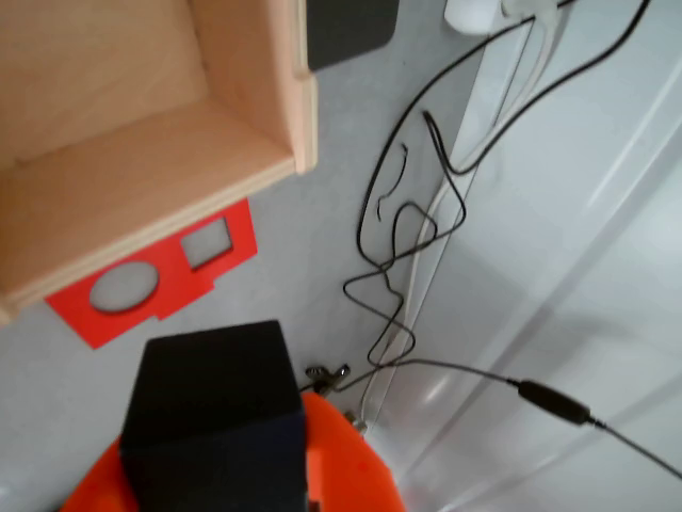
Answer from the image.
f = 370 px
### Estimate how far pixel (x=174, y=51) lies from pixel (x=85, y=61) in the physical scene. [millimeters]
roughly 48 millimeters

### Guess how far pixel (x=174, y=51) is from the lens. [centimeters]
roughly 22.0 centimeters

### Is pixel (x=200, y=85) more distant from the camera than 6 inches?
yes

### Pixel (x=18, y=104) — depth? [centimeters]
roughly 18.5 centimeters

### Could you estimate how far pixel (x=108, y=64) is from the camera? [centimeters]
roughly 20.2 centimeters

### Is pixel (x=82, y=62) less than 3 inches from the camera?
no

